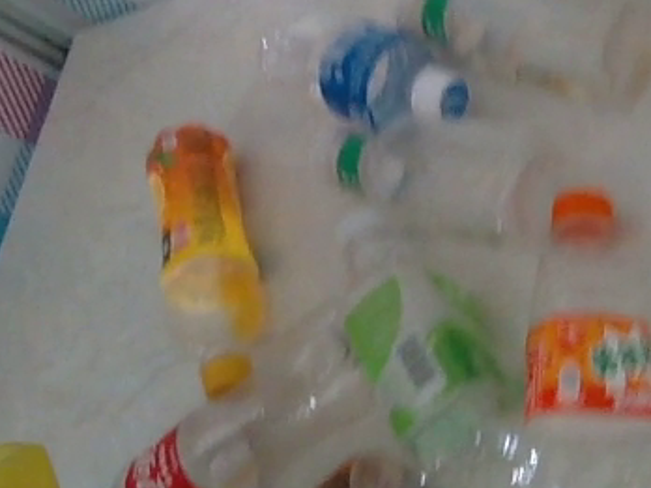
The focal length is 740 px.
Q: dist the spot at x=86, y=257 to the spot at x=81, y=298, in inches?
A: Somewhere around 1.5 inches.
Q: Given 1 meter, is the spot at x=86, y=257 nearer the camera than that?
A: yes
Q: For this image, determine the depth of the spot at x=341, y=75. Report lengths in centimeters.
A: Approximately 44.1 centimeters.
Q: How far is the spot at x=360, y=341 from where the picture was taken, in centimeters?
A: The camera is 37.6 centimeters from the spot at x=360, y=341.
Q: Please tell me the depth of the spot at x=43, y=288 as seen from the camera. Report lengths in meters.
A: 0.706 meters or so.
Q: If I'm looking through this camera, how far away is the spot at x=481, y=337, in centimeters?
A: Roughly 34.9 centimeters.
